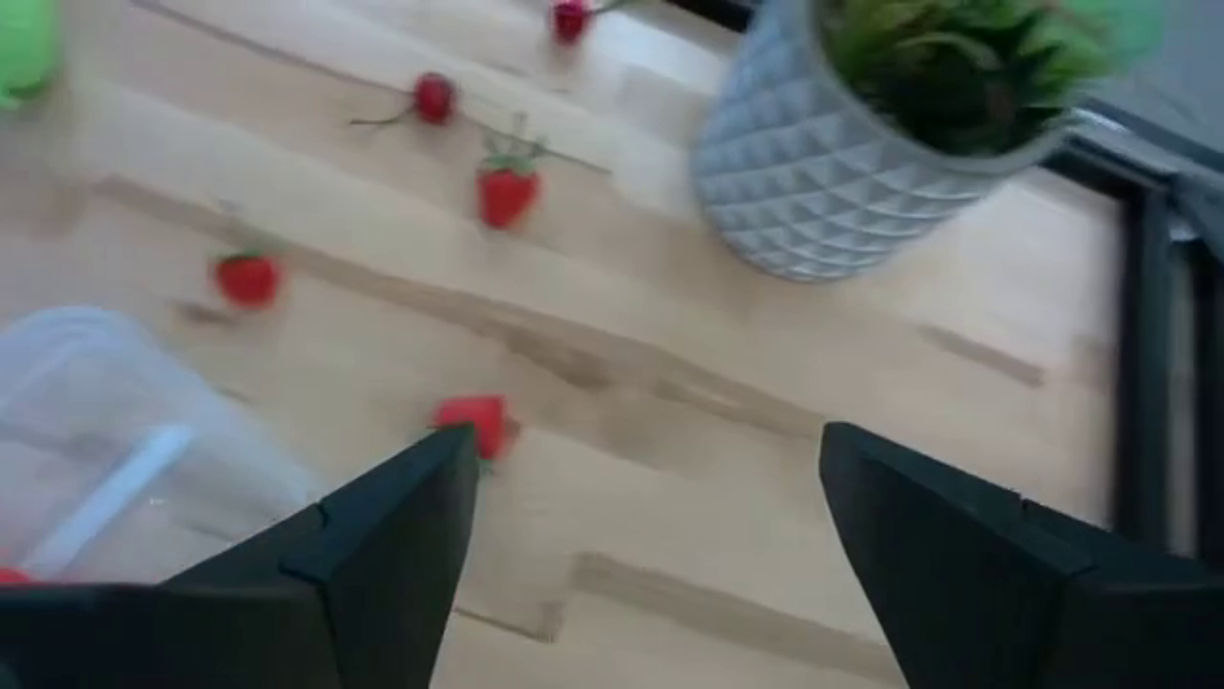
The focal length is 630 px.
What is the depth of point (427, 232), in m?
0.311
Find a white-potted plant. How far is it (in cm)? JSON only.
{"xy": [899, 98], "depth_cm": 22.9}
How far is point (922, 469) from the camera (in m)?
0.086
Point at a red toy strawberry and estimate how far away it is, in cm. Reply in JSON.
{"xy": [507, 180], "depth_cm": 29.9}
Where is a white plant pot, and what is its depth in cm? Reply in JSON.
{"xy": [827, 190], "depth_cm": 26.2}
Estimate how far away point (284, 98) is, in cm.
31.5
